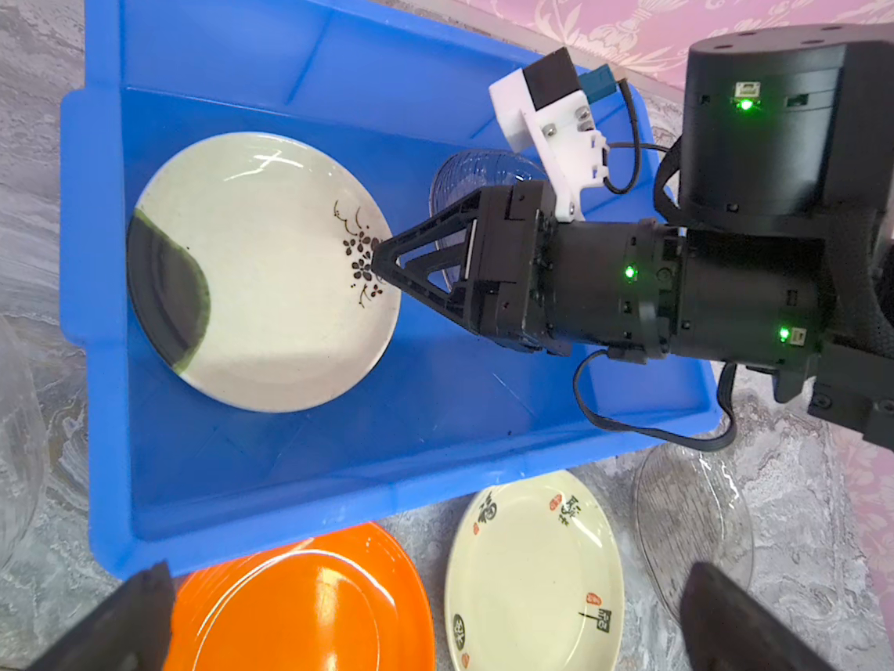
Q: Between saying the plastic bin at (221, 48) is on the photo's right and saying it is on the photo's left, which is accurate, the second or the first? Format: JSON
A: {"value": "the second"}
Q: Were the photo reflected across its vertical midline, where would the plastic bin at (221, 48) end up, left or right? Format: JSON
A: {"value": "right"}
